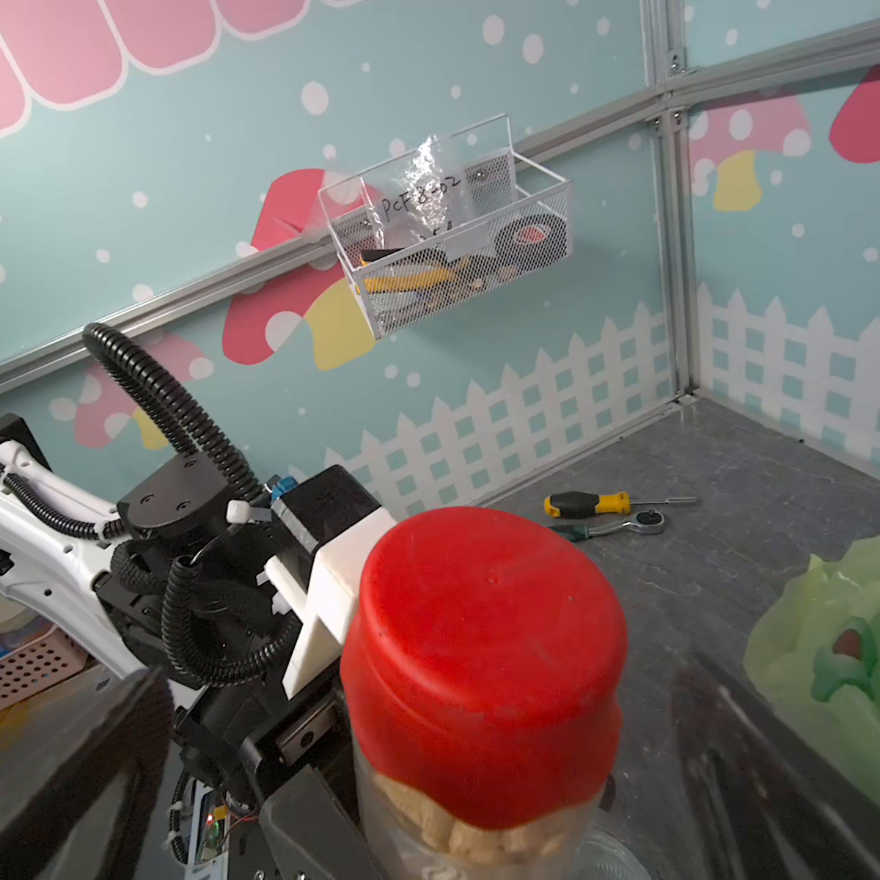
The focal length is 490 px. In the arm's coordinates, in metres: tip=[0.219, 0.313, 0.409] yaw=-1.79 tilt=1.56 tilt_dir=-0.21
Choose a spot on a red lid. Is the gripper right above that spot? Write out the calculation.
Red lid: pixel (486, 639)
Spot straight below the gripper: (412, 707)
Error right in the image: about 0.016 m
Error up in the image: about 0.010 m
Image right, in the arm's axes = (cos(yaw), sin(yaw)) = (cos(-1.79), sin(-1.79)) = (-0.217, -0.976)
Image up, in the arm's axes = (-sin(yaw), cos(yaw)) = (0.976, -0.217)
Move = error right * image right + error up * image up = 0.016 * (-0.217, -0.976) + 0.010 * (0.976, -0.217) = (0.006, -0.018) m
New position = tip + move = (0.219, 0.313) + (0.006, -0.018) = (0.225, 0.295) m
Distance to move = sqrt(0.006^2 + (-0.018)^2) = 0.019 m
Lined up (within 0.02 m)? 0.019 < 0.02, so yes
